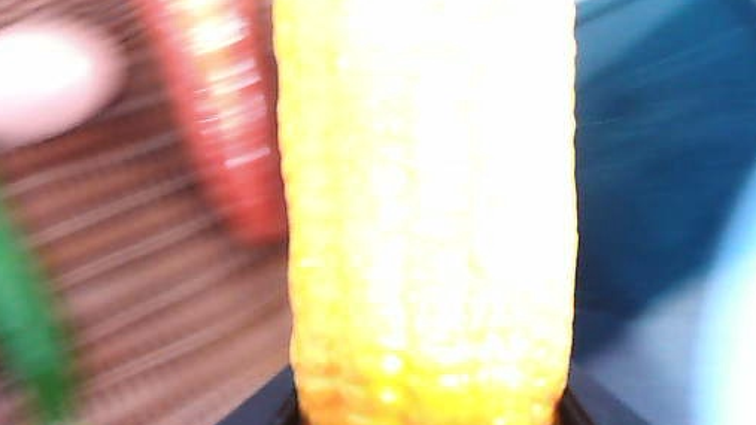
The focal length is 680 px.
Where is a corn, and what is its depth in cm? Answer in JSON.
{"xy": [430, 221], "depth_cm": 8.7}
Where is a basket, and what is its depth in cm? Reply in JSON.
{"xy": [154, 297], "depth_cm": 28.1}
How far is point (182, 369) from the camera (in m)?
0.274
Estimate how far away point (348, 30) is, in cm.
8.9
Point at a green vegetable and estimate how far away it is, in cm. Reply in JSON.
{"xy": [5, 281], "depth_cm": 24.9}
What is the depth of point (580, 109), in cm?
36.8
